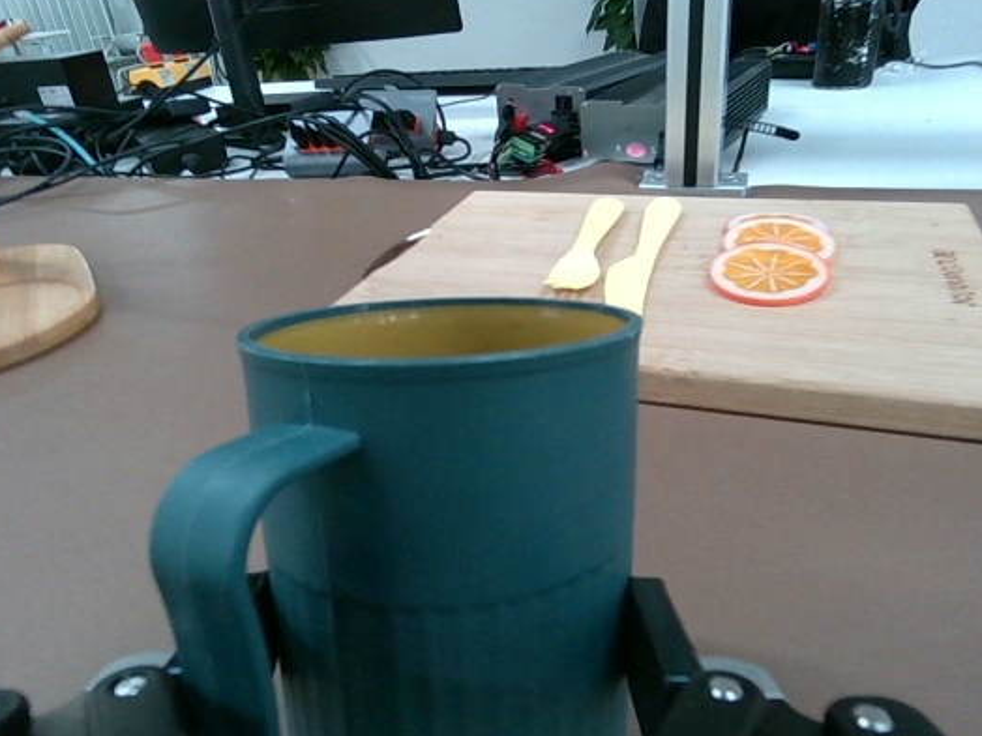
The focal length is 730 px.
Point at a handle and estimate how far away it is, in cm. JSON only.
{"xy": [208, 515], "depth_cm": 9.2}
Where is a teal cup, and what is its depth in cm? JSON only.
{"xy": [433, 469], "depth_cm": 10.6}
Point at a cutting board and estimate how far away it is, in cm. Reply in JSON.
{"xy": [921, 339], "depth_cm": 30.7}
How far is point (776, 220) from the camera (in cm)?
42.1
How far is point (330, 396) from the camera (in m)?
0.105
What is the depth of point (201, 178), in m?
0.753
